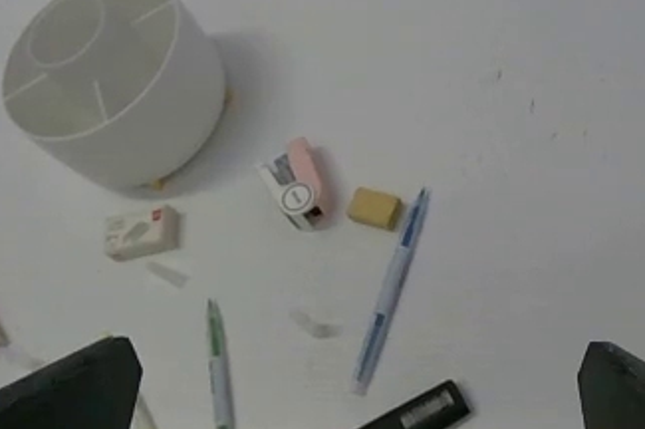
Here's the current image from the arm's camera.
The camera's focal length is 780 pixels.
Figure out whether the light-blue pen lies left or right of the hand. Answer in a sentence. The light-blue pen lies to the gripper's right.
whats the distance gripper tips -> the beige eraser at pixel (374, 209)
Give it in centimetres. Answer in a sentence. Measured from the fingertips, the beige eraser at pixel (374, 209) is 38.1 centimetres away.
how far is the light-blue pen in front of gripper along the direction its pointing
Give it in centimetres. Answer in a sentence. The gripper's remaining advance to be level with the light-blue pen is 24.7 centimetres.
